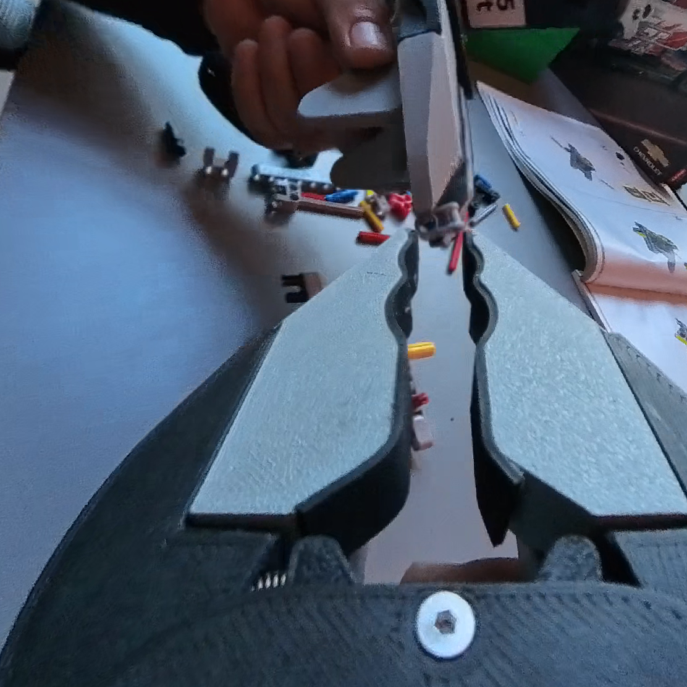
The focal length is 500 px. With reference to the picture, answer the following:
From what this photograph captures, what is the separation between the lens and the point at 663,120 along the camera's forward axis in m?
0.473

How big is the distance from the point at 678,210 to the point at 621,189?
6.1cm

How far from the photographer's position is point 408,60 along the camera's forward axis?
0.505 feet

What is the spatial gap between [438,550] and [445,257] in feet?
0.557

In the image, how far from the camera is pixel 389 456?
7.4cm

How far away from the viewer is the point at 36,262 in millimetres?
222

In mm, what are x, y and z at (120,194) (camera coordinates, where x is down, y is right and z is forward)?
(-72, -101, 253)

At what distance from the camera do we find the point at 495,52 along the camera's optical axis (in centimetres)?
48.7

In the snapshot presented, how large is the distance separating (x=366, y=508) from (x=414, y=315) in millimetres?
204

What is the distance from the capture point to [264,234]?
267mm

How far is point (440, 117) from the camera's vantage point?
149mm

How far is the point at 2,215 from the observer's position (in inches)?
9.01

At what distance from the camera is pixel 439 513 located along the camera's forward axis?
215mm

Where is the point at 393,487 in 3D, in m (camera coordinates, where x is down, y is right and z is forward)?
(0.021, 0.008, 0.078)

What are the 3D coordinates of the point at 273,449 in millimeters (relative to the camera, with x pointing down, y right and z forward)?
(15, -9, 78)
